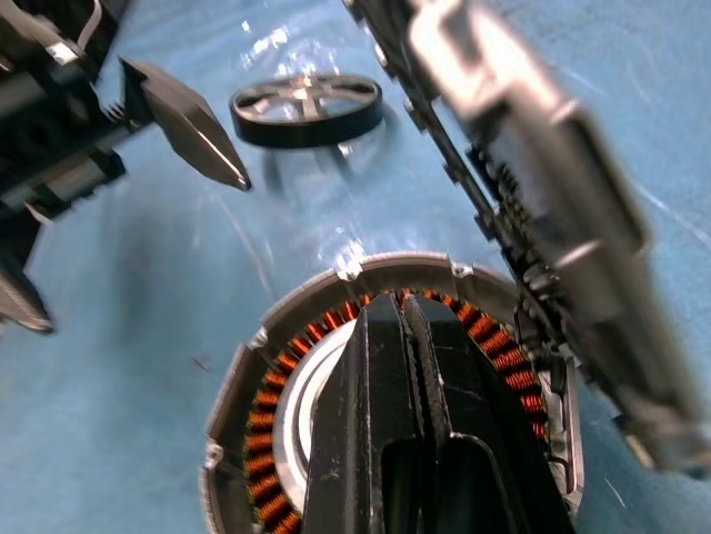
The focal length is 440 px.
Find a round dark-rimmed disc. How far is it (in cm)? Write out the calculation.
Location: (314, 125)
Edges: (233, 114), (381, 107)
Apparent size = √((381 - 233)² + (114 - 107)²) = 148 px
Physical size ≈ 7.8 cm
Distance from the camera = focal length · physical size / apparent size = 440 · 7.8 / 148 = 23.2 cm
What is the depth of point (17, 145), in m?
0.148
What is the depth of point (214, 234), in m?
0.232
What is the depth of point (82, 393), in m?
0.189
